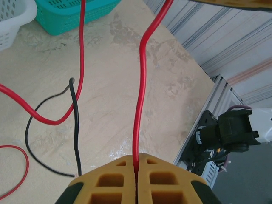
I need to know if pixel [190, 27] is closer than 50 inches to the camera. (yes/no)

Yes

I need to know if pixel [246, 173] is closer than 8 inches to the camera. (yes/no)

No

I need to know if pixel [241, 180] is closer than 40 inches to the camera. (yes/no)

Yes

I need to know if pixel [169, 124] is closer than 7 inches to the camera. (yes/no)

No

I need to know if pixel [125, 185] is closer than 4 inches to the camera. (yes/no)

Yes

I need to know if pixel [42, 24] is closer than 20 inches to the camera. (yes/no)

Yes

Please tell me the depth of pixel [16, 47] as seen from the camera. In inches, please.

12.5

